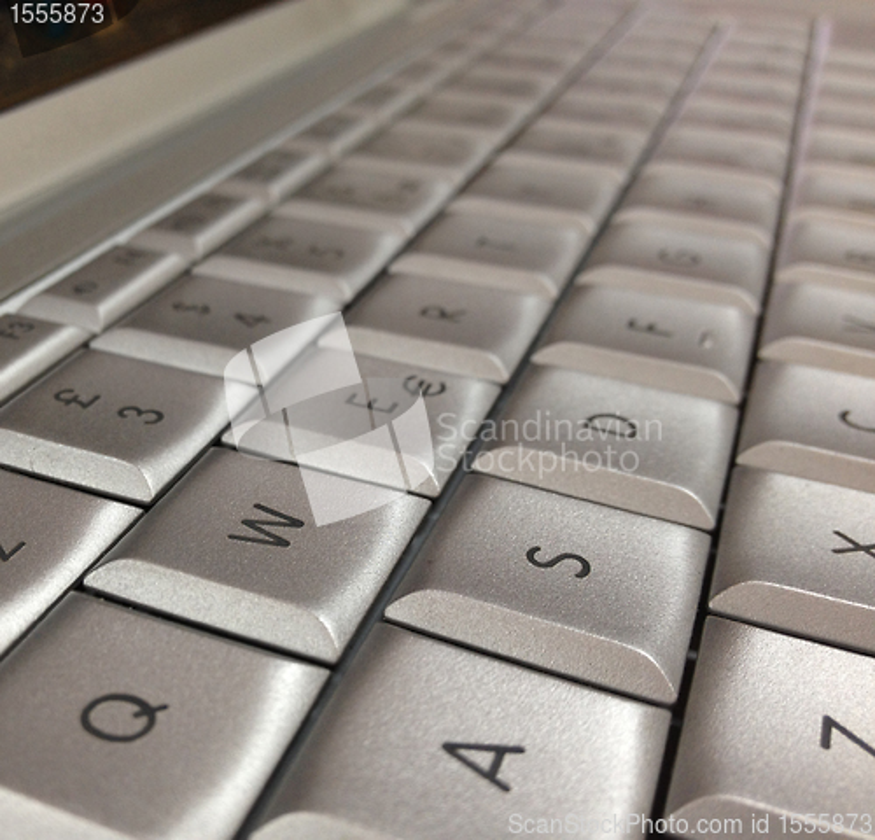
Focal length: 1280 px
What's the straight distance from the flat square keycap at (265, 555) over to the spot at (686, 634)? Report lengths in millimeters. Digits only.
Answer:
27
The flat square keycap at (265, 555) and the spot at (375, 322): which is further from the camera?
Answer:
spot at (375, 322)
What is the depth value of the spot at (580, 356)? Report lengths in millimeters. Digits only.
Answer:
103
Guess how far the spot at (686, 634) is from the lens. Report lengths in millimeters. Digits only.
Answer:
79
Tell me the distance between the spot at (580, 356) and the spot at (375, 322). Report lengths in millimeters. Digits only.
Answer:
17
